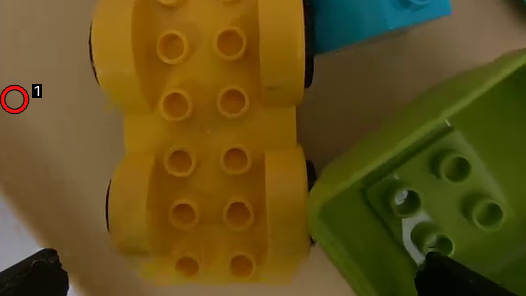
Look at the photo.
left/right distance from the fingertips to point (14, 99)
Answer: 8.2 centimeters to the left.
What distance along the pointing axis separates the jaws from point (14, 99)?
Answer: 5.6 centimeters.
